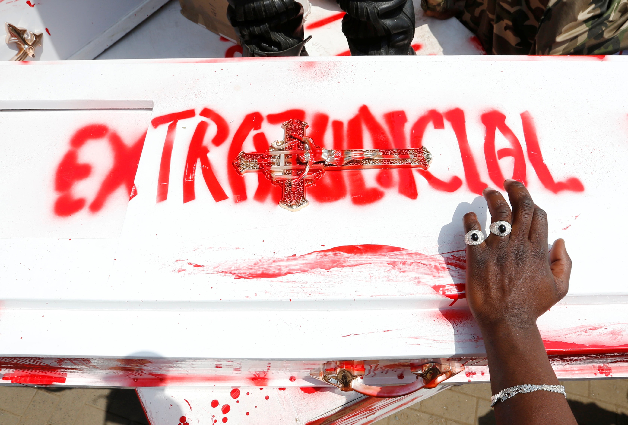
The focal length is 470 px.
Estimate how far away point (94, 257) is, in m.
0.568
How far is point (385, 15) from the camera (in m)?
0.783
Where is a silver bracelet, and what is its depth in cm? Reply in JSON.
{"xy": [524, 390], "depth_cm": 45.7}
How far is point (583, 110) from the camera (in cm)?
65.0
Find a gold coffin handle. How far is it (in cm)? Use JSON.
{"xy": [356, 375], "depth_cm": 57.4}
